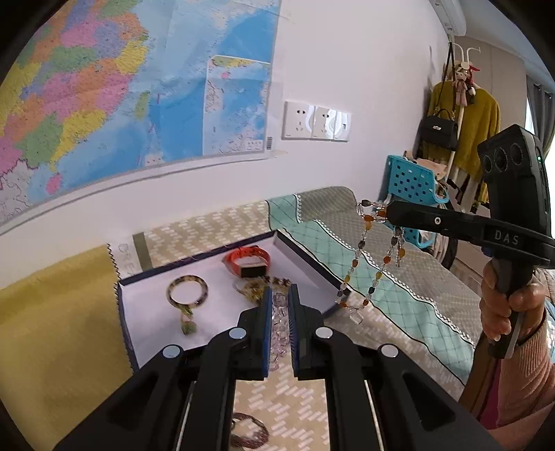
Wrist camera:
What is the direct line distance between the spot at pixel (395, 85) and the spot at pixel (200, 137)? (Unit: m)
0.779 m

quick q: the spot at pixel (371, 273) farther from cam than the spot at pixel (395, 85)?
no

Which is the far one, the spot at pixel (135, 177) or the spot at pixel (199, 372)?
the spot at pixel (135, 177)

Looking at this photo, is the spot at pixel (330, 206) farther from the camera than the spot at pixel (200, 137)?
yes

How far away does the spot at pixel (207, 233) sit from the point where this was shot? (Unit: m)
0.402 m

